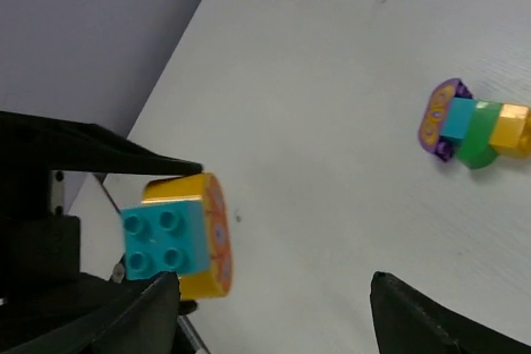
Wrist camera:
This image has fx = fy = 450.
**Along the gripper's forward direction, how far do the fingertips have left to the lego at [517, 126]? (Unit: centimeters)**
17.8

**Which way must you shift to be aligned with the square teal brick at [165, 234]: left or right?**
left

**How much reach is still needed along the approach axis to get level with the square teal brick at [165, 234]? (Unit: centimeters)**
3.8

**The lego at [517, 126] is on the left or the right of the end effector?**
right

